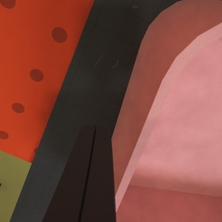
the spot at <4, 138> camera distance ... 201 millimetres
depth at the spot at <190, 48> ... 85 millimetres
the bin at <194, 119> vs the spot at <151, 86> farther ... The bin at <194, 119>
